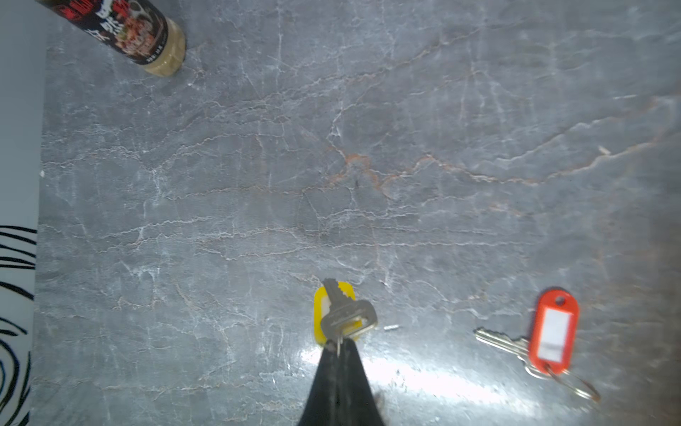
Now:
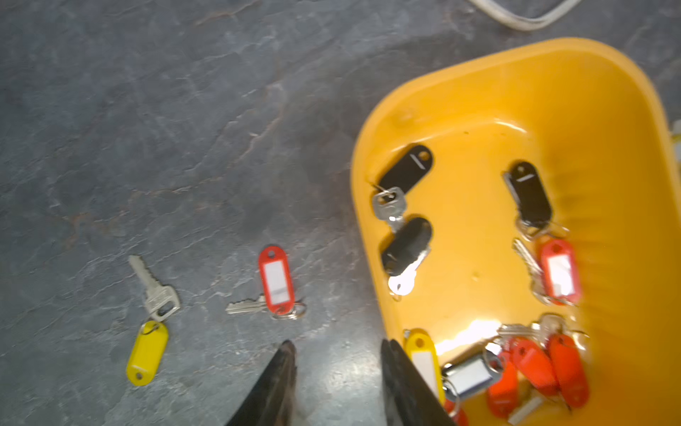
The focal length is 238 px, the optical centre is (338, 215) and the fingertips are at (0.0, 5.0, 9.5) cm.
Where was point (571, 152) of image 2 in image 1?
out of view
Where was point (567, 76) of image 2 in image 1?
out of view
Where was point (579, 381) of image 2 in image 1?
out of view
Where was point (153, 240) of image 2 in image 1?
[425, 219]
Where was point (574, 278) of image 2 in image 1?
out of view
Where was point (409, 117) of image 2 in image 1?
out of view
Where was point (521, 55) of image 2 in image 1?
out of view
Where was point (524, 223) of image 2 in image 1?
out of view
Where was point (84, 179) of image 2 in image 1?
[377, 119]
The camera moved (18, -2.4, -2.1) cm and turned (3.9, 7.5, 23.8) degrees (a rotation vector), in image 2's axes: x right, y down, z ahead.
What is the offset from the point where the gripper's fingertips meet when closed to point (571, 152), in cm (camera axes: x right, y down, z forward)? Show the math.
In image 1: out of view, so can't triangulate
Estimated depth ≈ 17.0 cm
Right of the camera ≈ 16.7 cm
Down from the camera ≈ -4.2 cm
From the fingertips = (right, down, depth) − fingertips = (16.7, -4.2, 17.0) − (0.0, 5.0, 9.5) = (16.7, -9.2, 7.5) cm
Between the fingers? no
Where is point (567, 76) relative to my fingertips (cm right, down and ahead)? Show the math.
In image 1: out of view, so can't triangulate
Estimated depth ≈ 13.8 cm
Right of the camera ≈ 13.3 cm
Down from the camera ≈ -7.6 cm
From the fingertips = (right, down, depth) − fingertips = (13.3, -7.6, 13.8) − (0.0, 5.0, 9.5) = (13.3, -12.6, 4.3) cm
Between the fingers? no
